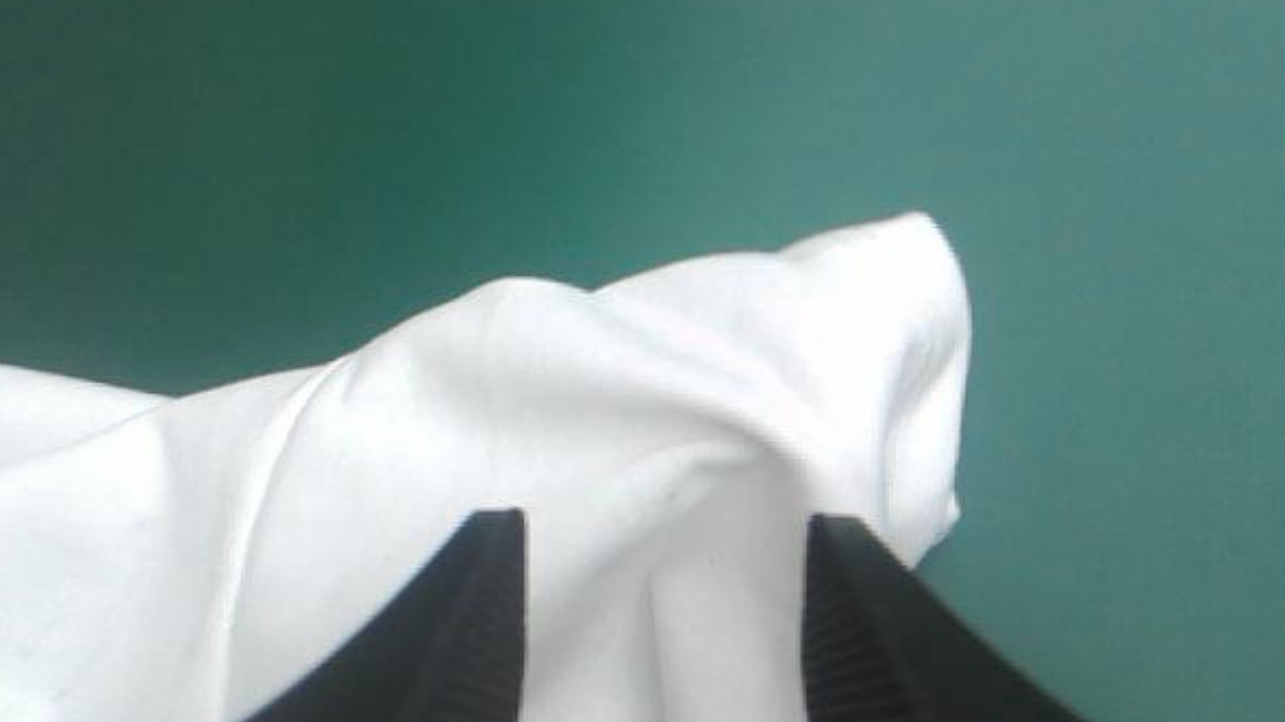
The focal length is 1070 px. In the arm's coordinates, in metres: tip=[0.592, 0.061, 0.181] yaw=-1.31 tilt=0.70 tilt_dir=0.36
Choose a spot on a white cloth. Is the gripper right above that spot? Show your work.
White cloth: pixel (168, 557)
Where the gripper would land: (685, 614)
Gap right in the image ≈ -0.102 m
Gap up in the image ≈ 0.012 m
Image right, in the arm's axes = (cos(yaw), sin(yaw)) = (cos(-1.31), sin(-1.31)) = (0.258, -0.966)
Image up, in the arm's axes = (-sin(yaw), cos(yaw)) = (0.966, 0.258)
Move = gap right × image right + gap up × image up = -0.102 × (0.258, -0.966) + 0.012 × (0.966, 0.258) = (-0.015, 0.102) m
Goal = tip + move = (0.592, 0.061) + (-0.015, 0.102) = (0.577, 0.163) m
Length of the move = √((-0.015)² + 0.102²) = 0.103 m
Lined up (within 0.02 m)? 0.103 ≥ 0.02, so no
